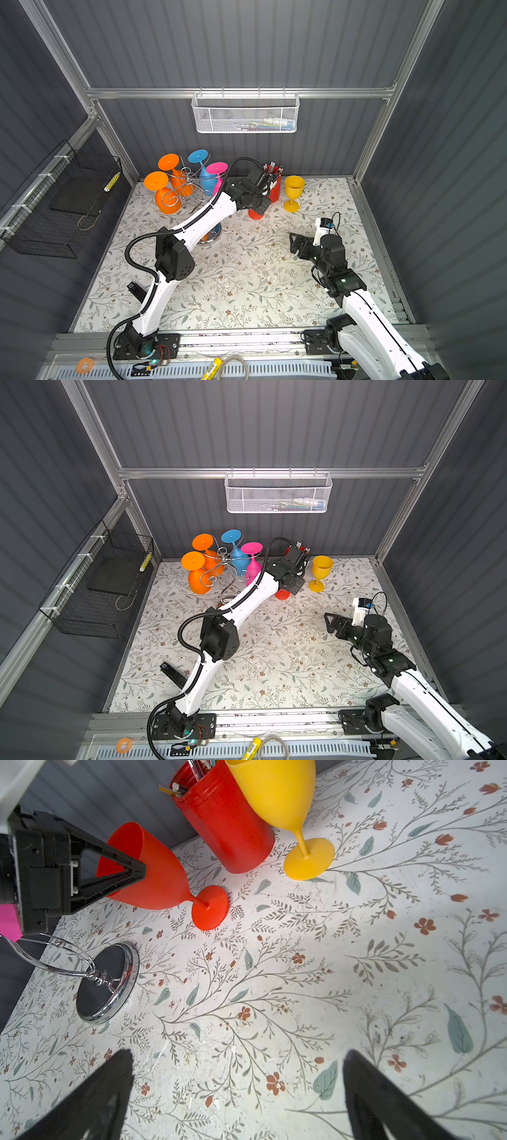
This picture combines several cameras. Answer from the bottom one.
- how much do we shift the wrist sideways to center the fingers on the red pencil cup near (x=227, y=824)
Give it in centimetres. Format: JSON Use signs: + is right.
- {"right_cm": -1.1}
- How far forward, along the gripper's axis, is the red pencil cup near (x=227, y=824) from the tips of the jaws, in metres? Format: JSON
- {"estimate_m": 0.302}
